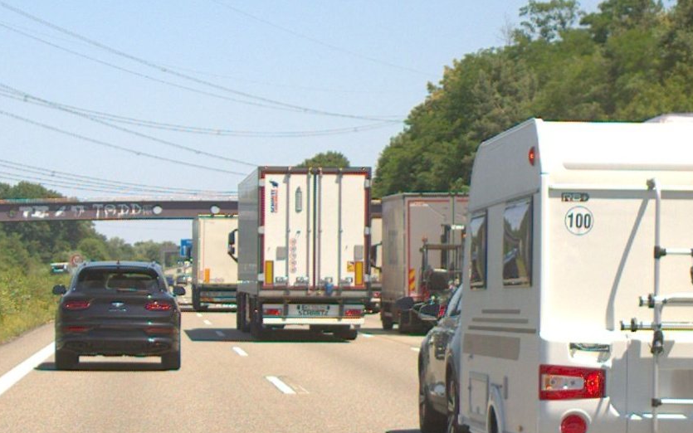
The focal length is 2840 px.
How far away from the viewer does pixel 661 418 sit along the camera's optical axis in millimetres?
16356

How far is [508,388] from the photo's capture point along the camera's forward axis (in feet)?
66.6

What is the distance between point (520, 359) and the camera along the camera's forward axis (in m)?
20.0

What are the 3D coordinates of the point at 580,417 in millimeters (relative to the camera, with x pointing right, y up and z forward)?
(1353, -1161, 16584)

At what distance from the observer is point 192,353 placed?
1715 inches

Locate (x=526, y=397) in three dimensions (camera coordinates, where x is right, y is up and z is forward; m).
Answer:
(1.19, -1.20, 18.94)

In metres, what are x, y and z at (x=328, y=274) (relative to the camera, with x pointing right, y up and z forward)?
(-0.41, -1.31, 64.23)

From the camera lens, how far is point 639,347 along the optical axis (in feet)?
53.8

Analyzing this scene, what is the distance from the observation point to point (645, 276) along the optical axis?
1649cm

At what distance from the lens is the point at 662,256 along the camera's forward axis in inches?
649

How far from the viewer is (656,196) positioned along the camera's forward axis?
16.5 metres

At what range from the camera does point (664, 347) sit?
1643 cm
